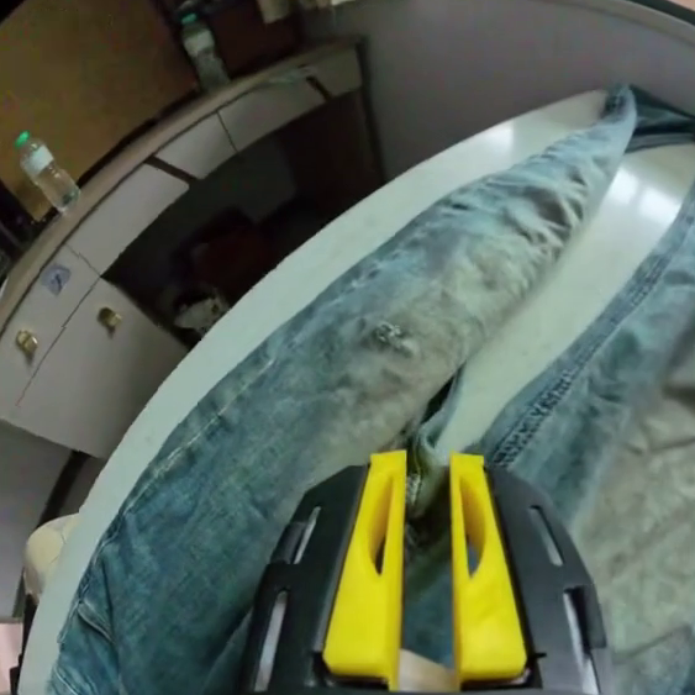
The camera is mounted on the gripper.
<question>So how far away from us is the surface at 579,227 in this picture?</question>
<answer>24.6 centimeters</answer>
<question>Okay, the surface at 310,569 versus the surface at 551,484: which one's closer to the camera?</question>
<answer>The surface at 310,569</answer>
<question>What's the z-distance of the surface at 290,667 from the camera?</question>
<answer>4.7 centimeters</answer>
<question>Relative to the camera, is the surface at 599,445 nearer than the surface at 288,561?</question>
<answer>Nope</answer>
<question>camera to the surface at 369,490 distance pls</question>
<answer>9.6 centimeters</answer>
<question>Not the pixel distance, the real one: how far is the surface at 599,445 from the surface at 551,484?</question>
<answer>3.8 centimeters</answer>
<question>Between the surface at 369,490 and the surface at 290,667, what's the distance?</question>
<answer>5.5 centimeters</answer>
